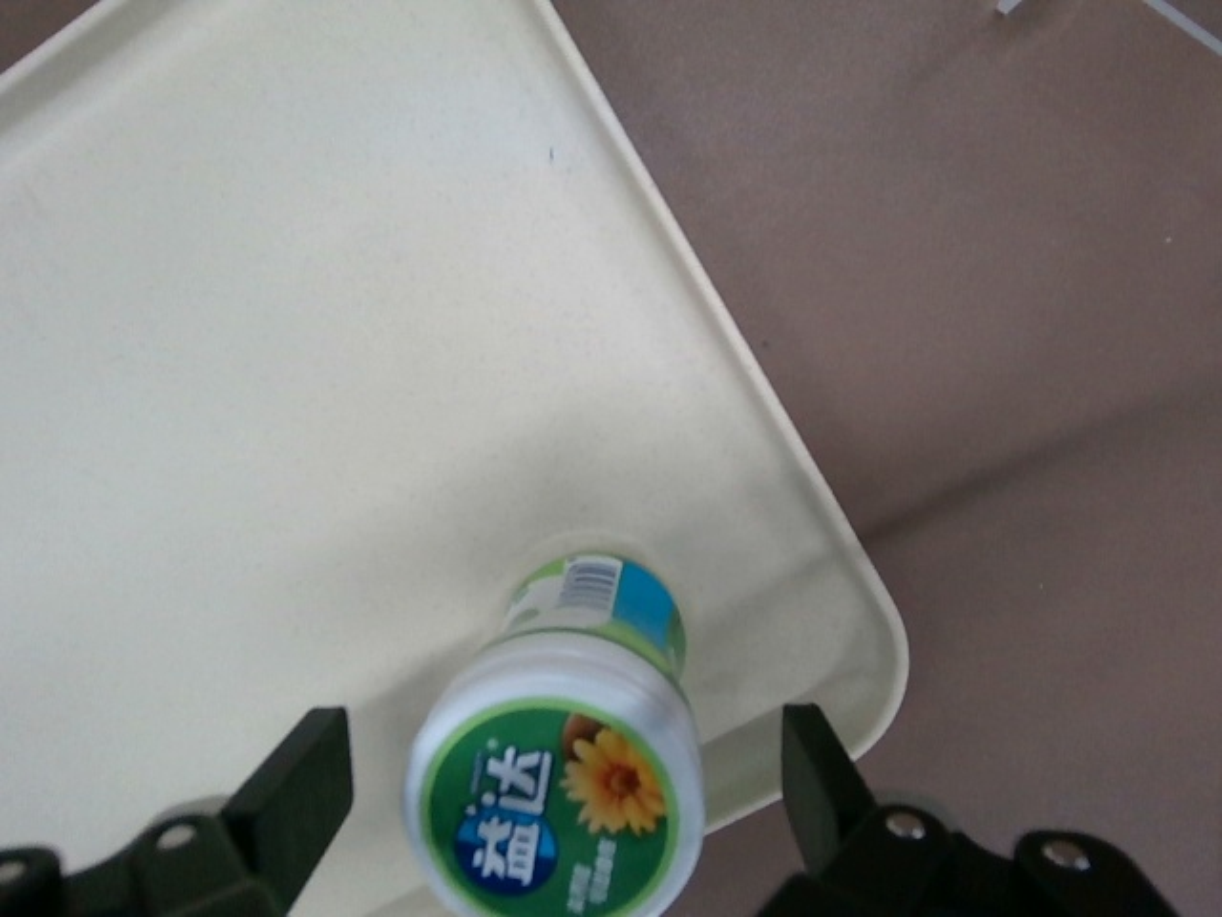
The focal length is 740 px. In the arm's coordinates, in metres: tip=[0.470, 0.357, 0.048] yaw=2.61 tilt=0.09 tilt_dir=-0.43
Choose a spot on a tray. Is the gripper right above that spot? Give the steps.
Tray: pixel (367, 329)
Going straight down, the gripper lands at: (573, 712)
Gap right in the picture ≈ -0.060 m
Gap up in the picture ≈ 0.083 m
Picture right, in the arm's axes = (cos(yaw), sin(yaw)) = (cos(2.61), sin(2.61)) = (-0.862, 0.507)
Picture up, in the arm's axes = (-sin(yaw), cos(yaw)) = (-0.507, -0.862)
Move = gap right × picture right + gap up × picture up = -0.060 × (-0.862, 0.507) + 0.083 × (-0.507, -0.862) = (0.010, -0.102) m
Goal = tip + move = (0.470, 0.357) + (0.010, -0.102) = (0.480, 0.255) m
Distance to move = √(0.010² + (-0.102)²) = 0.102 m
Lined up (within 0.02 m)? 0.102 ≥ 0.02, so no
